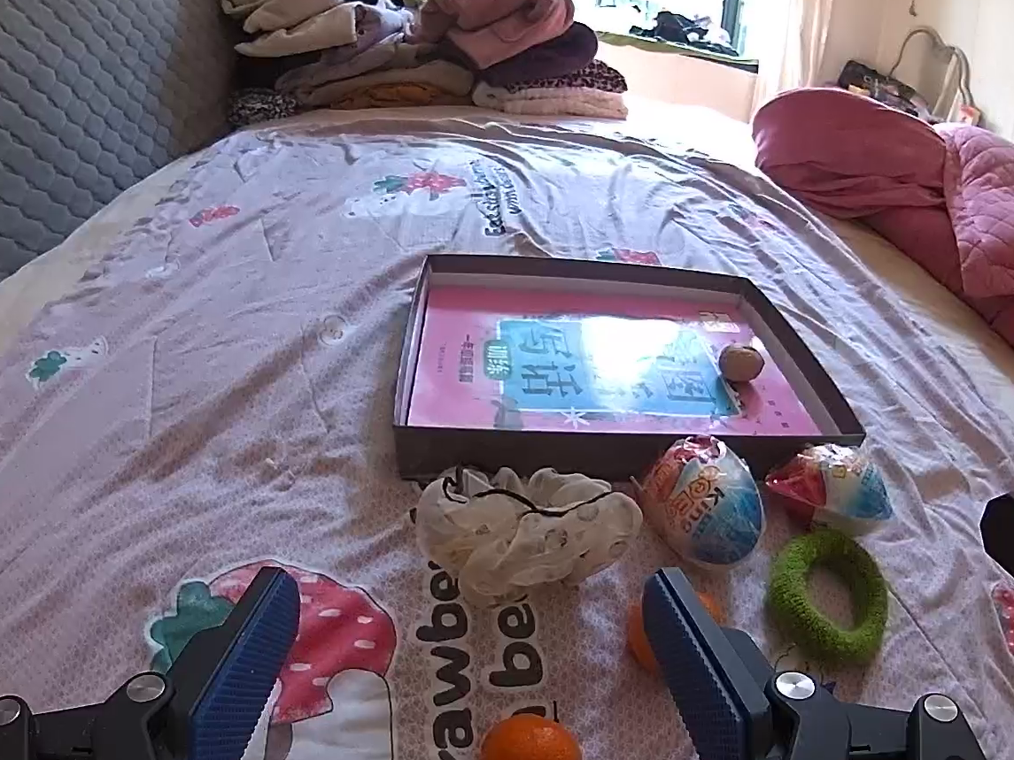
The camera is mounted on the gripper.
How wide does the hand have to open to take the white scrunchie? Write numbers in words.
Nine centimetres
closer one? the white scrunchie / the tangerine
The tangerine
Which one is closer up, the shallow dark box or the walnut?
The shallow dark box
